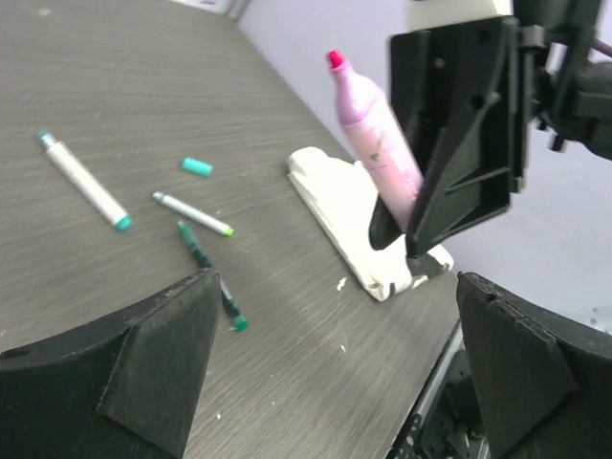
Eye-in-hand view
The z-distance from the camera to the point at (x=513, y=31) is 19.2 centimeters.
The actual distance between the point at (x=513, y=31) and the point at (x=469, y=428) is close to 40.9 centimeters.
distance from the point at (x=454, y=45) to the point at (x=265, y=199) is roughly 33.3 centimeters
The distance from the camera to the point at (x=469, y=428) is 43.8 centimeters.
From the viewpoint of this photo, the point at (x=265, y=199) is 51.4 centimeters away.
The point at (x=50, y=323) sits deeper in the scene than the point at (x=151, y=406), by 18.3 centimeters.
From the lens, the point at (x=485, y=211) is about 21.7 centimeters away.
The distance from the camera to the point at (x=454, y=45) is 21.2 centimeters.
